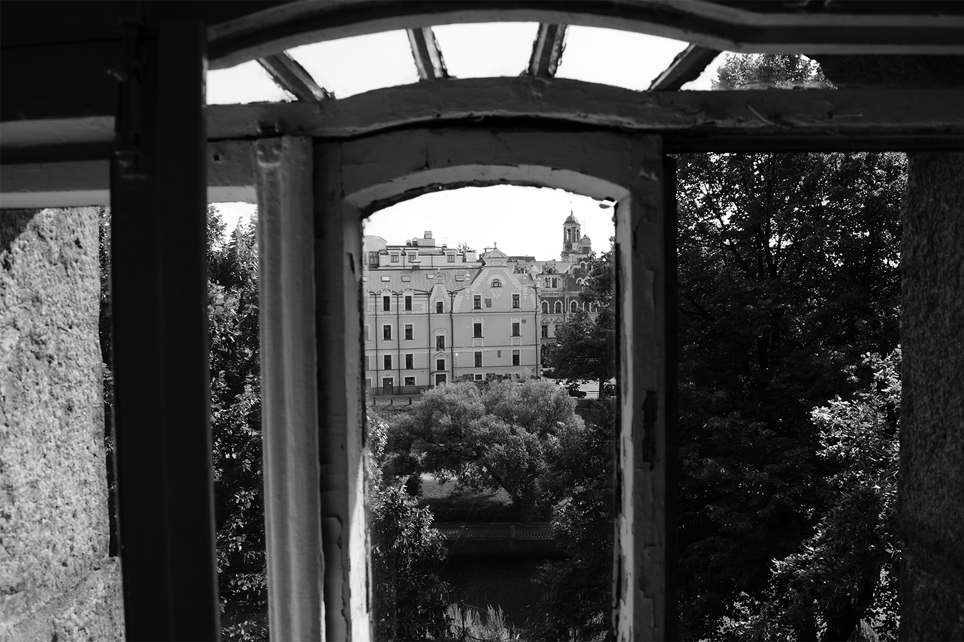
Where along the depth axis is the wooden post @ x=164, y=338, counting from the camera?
1.54 m
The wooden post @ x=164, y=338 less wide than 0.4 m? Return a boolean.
true
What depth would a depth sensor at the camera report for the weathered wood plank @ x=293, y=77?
1.92 m
